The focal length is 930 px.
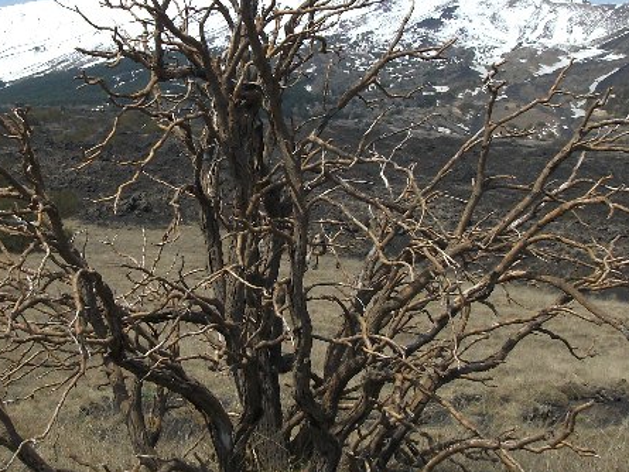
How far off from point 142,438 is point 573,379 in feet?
20.7

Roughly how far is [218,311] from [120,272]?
1086cm

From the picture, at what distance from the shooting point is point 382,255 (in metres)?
4.10

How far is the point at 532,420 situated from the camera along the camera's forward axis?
7.79 m

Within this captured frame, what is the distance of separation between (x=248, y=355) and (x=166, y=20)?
4.82ft

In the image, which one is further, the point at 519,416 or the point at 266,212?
the point at 519,416

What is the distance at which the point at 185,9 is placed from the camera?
438cm

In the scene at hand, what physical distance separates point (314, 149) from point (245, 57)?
2.00 ft

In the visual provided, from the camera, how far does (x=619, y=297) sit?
61.7 feet

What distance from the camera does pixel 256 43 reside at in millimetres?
3774

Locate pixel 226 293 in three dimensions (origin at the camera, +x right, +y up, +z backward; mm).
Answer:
(-413, -265, -4335)

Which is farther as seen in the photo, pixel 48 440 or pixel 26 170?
pixel 48 440

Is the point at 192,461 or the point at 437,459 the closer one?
the point at 437,459

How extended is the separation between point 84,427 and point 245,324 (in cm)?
293

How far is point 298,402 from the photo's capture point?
391cm

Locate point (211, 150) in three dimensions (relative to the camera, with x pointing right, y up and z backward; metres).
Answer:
(-0.53, 0.44, -4.70)

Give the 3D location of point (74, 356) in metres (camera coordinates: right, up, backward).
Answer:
(-1.03, -0.52, -3.94)

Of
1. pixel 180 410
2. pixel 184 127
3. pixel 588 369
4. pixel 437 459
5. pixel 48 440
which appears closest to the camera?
pixel 437 459

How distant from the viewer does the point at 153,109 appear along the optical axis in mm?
4521

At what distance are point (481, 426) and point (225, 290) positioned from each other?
361 centimetres

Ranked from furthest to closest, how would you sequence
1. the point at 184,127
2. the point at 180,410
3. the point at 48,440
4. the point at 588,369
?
1. the point at 588,369
2. the point at 180,410
3. the point at 48,440
4. the point at 184,127

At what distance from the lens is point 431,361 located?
3753 millimetres

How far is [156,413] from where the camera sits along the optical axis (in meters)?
4.72
